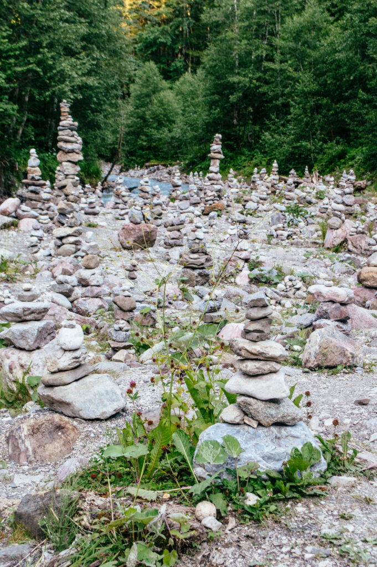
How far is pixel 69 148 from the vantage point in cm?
1314

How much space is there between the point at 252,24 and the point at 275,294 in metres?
24.5

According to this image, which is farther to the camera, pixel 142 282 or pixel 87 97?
pixel 87 97

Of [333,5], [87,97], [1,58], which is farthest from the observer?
[333,5]

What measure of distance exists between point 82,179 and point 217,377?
20.1m

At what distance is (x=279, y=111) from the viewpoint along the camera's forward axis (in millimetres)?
26406

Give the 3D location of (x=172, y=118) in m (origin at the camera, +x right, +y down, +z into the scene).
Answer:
(-1.37, -14.02, 36.06)

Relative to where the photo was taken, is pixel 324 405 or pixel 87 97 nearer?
pixel 324 405

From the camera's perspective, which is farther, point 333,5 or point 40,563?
point 333,5

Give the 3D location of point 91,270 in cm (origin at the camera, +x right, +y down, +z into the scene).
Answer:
(-195, -26, 849)

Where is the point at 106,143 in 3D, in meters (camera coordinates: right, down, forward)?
(-5.26, -8.97, 27.17)

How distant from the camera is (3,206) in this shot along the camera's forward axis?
1281 centimetres

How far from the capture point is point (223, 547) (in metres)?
2.30

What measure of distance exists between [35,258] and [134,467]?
782 centimetres

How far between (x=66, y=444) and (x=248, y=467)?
1.60 metres

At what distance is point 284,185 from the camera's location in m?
16.9

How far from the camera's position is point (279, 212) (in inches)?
514

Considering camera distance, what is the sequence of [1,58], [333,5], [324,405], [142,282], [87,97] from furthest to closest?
[333,5]
[87,97]
[1,58]
[142,282]
[324,405]

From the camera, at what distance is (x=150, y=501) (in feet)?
8.52

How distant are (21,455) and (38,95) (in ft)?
62.3

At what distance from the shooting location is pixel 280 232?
38.8 ft

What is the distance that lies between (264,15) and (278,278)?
24164mm

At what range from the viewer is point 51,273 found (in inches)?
353
